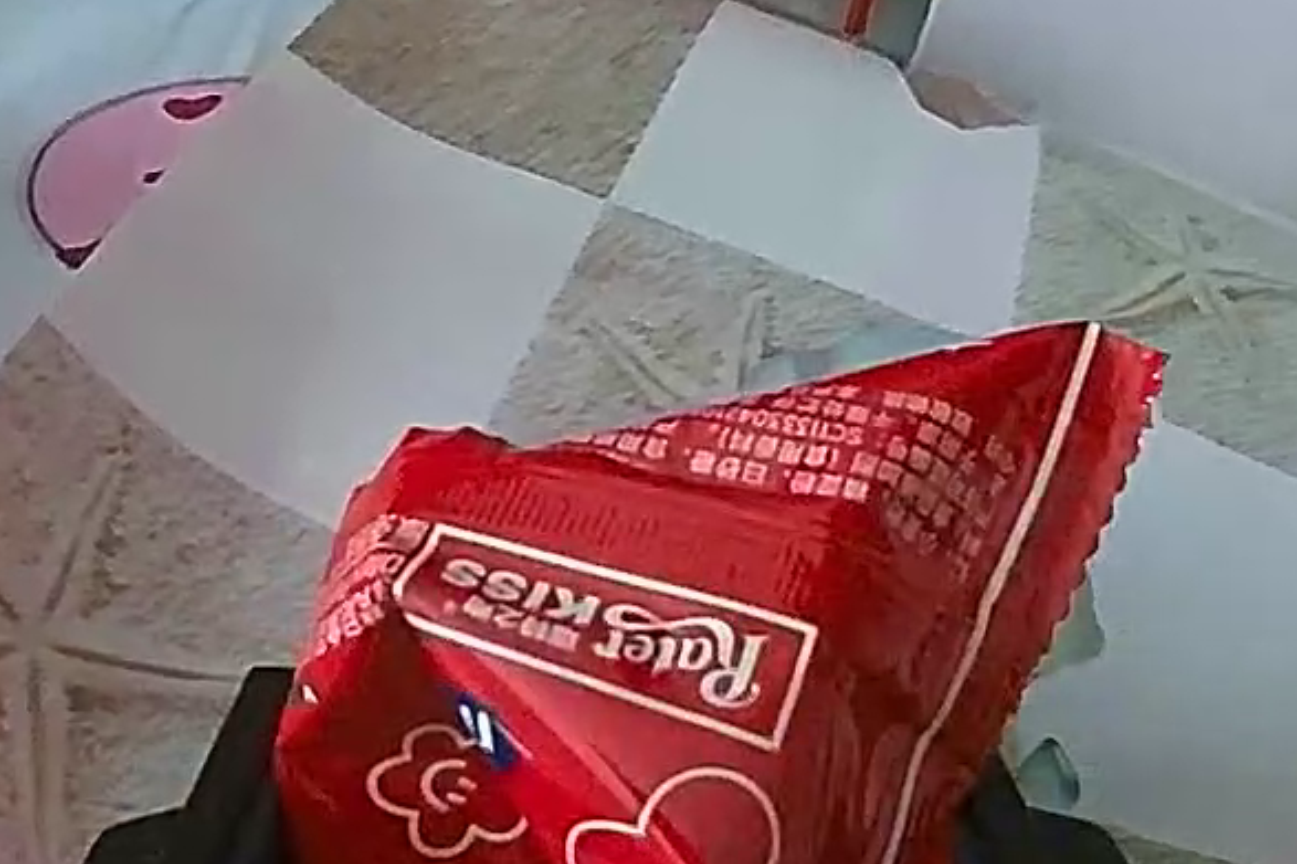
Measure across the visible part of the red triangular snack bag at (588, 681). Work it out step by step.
Real size: about 5.1 cm
Endpoints: (317, 601), (975, 797)
Apparent size = sqrt((975 - 317)^2 + (797 - 601)^2) = 687 px
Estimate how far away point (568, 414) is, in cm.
17.7
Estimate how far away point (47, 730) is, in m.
0.130
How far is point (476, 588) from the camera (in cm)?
9.5
